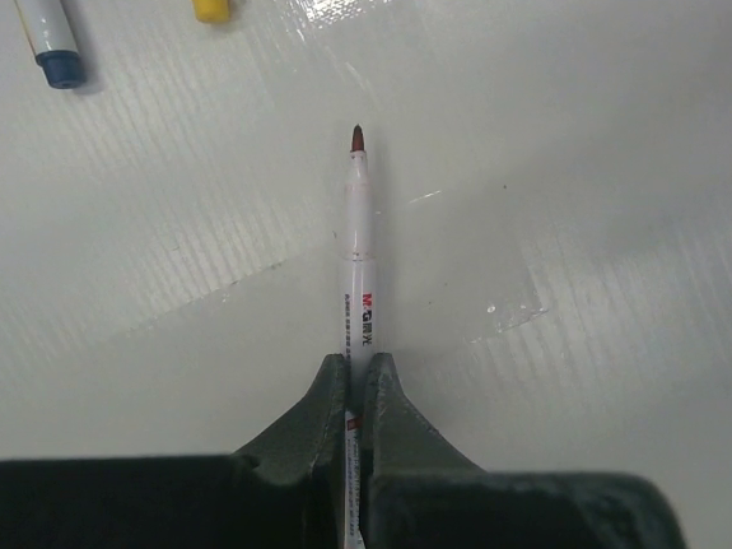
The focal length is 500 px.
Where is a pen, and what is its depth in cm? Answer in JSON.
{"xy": [42, 12], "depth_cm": 13.2}
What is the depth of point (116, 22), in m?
0.14
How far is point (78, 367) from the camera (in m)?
0.16
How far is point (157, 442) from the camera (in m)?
0.16
